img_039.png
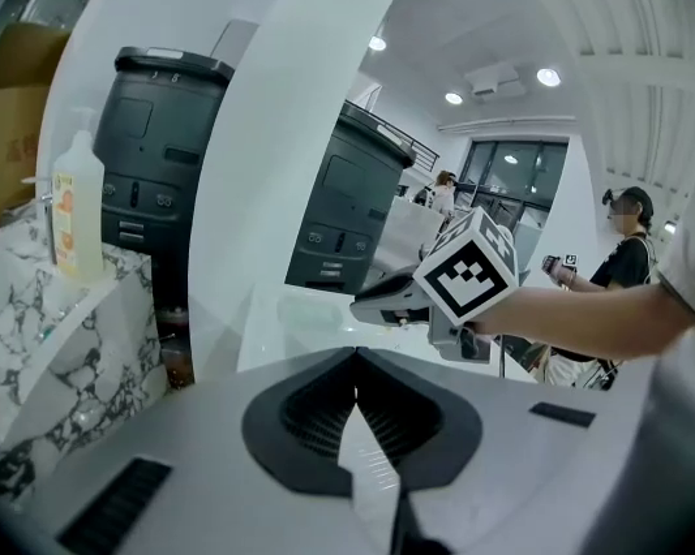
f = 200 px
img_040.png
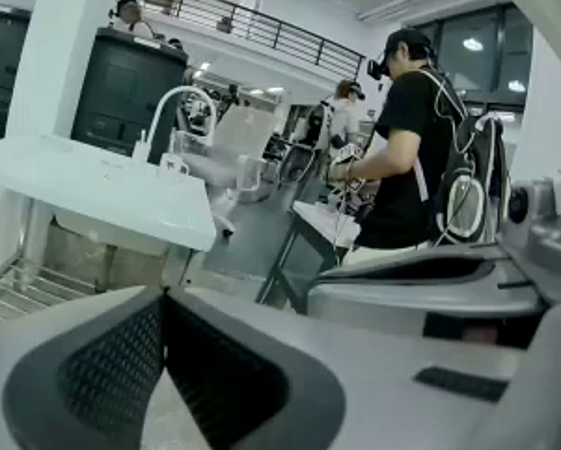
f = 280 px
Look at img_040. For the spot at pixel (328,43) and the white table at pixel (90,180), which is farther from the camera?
It's the spot at pixel (328,43).
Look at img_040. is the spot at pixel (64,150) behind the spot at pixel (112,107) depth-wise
nope
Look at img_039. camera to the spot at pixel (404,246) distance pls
1.41m or so.
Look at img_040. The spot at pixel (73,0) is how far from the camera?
It's about 0.61m away.
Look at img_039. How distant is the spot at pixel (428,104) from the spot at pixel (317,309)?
Roughly 7.58m.
